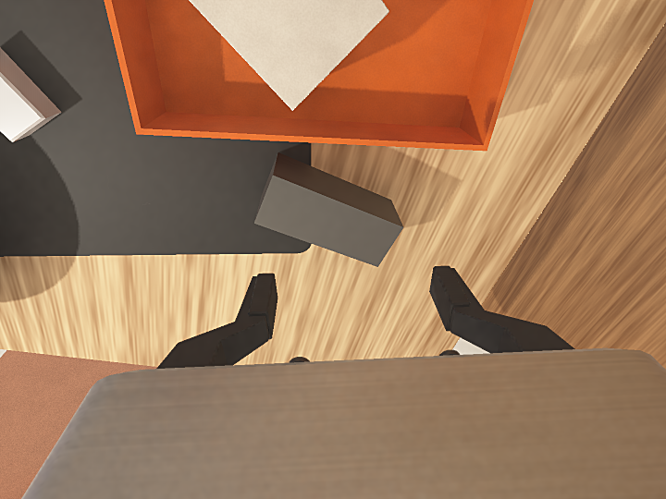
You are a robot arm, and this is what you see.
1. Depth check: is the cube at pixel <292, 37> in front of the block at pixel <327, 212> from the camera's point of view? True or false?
True
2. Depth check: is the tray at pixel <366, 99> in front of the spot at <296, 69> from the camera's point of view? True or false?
False
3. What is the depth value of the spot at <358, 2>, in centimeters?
It's about 13.9 centimeters away.
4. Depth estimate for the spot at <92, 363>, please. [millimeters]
I'd estimate 611 millimeters.
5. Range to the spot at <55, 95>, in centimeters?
The spot at <55, 95> sits about 20.4 centimeters away.
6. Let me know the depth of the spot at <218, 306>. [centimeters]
It's roughly 30.1 centimeters from the lens.
